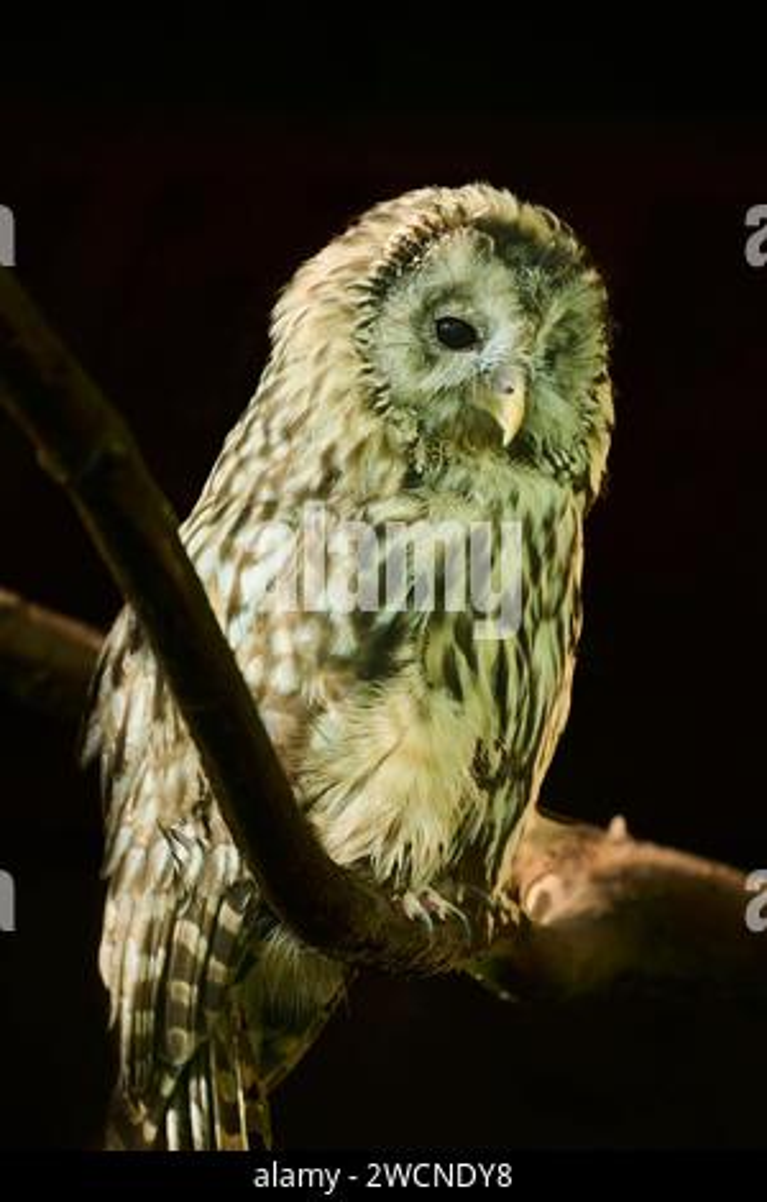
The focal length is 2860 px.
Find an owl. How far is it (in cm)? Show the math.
Position in the image: (356, 630)
Edges: (164, 1144), (517, 200)
Apparent size = √((517 - 164)² + (1144 - 200)²) = 1008 px
Physical size ≈ 48.0 cm
Depth = focal length · physical size / apparent size = 2860 · 48.0 / 1008 = 136.2 cm
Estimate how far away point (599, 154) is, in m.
1.50
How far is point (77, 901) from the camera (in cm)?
147.0
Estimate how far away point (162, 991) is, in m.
1.33
